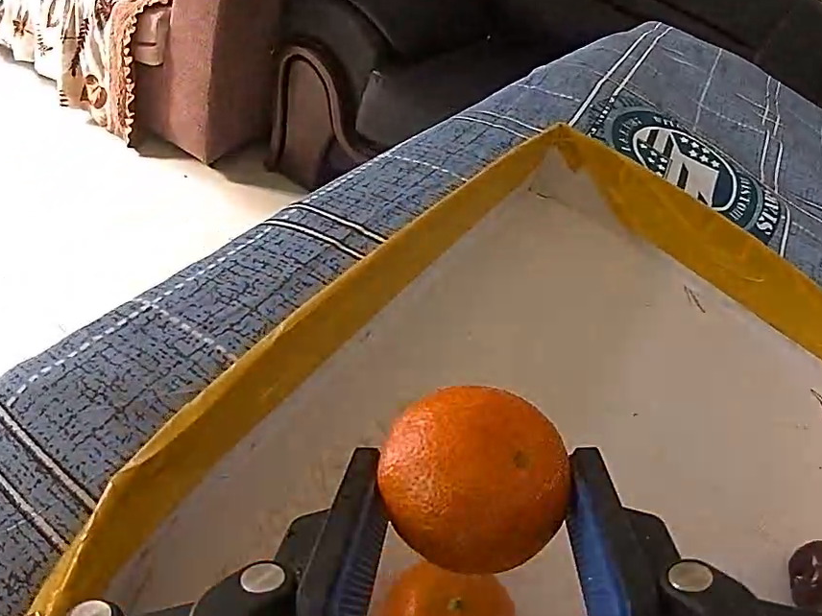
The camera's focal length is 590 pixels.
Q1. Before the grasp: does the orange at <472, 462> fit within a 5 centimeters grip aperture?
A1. Yes.

